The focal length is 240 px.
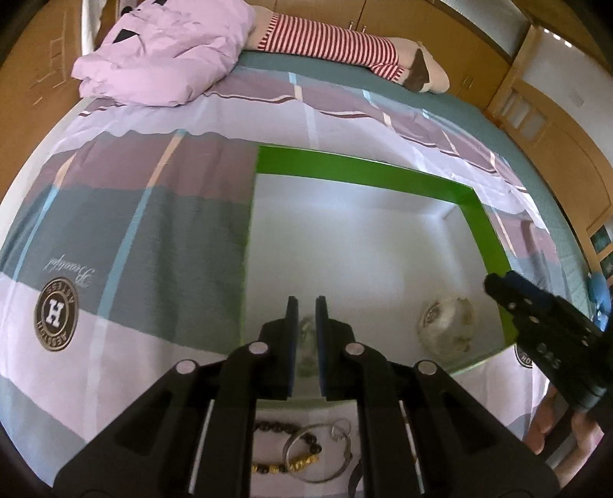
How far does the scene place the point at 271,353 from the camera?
75 mm

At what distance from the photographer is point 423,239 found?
272 mm

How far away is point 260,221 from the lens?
0.234m

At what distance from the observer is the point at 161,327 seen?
158 millimetres

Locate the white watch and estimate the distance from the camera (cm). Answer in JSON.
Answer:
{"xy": [446, 326], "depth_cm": 18.2}

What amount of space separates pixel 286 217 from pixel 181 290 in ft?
0.418

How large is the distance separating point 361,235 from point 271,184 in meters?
0.109

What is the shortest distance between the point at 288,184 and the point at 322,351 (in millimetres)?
185

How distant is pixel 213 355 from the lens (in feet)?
0.527

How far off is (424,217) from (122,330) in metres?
0.367

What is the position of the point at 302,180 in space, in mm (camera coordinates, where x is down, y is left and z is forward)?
(-63, 4, 231)

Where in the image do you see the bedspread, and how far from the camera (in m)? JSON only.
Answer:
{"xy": [127, 238], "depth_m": 0.190}

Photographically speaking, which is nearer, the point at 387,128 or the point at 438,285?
the point at 438,285

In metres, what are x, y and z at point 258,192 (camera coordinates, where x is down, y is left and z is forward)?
(-0.053, 0.049, 0.238)

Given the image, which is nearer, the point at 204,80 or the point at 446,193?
the point at 446,193

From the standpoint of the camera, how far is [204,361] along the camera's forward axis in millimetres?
156

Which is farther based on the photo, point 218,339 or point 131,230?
point 131,230

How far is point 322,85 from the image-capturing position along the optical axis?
463mm

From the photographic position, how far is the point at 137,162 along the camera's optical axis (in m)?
0.241
